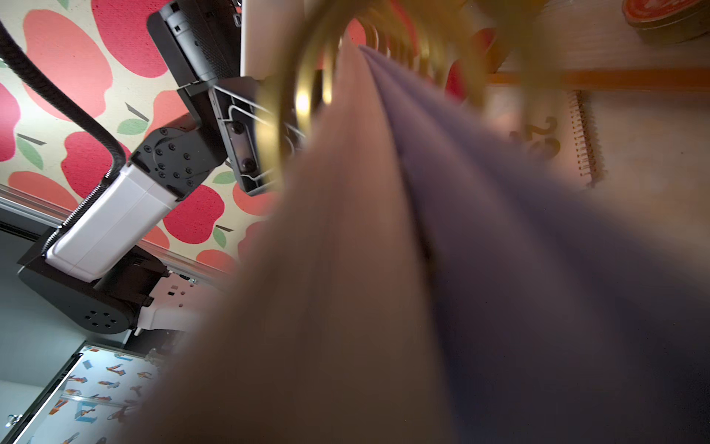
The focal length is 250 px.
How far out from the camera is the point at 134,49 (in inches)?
18.64

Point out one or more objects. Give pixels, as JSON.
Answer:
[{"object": "calendar", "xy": [461, 269]}]

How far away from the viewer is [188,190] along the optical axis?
240 millimetres

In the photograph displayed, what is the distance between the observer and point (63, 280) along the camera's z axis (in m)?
0.28

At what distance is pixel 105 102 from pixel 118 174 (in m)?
0.44

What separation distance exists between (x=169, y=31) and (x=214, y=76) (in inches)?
1.74

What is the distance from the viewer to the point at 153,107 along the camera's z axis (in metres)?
0.52

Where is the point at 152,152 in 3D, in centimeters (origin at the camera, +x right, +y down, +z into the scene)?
(-18.1, -5.2, 22.1)

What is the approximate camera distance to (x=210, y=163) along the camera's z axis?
0.22 m

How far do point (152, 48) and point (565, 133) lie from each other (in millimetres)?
710

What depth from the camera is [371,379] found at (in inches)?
1.77

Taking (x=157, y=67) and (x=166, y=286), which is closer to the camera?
(x=166, y=286)

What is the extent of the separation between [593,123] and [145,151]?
18.95 inches

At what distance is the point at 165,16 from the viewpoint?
18.0 centimetres

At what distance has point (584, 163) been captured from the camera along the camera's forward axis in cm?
28.5

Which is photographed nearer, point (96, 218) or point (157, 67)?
point (96, 218)

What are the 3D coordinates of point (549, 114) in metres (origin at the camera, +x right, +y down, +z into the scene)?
(0.270, -0.131, 0.345)

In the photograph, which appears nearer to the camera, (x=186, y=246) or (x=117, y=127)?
(x=117, y=127)
